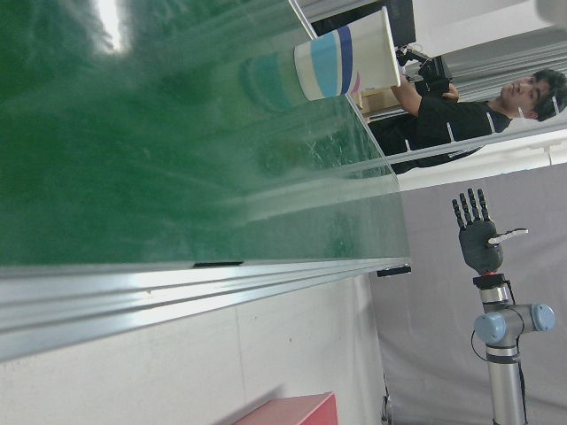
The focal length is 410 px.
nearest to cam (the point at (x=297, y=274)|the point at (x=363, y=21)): the point at (x=297, y=274)
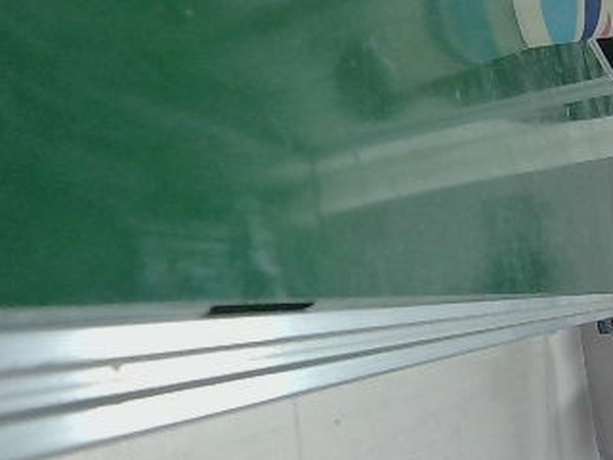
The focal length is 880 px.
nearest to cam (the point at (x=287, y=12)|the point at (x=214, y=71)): the point at (x=214, y=71)
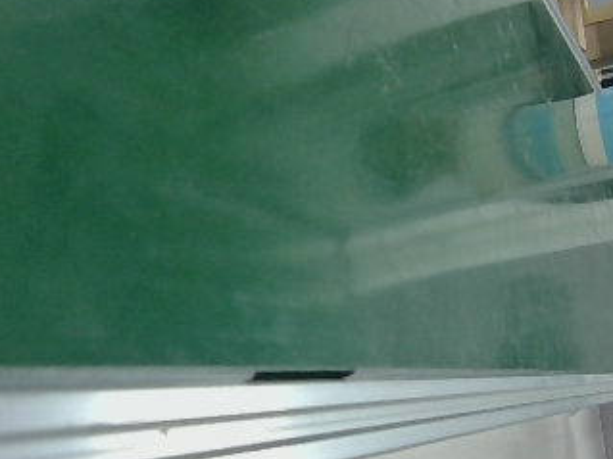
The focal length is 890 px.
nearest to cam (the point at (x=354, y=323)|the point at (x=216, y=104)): the point at (x=216, y=104)
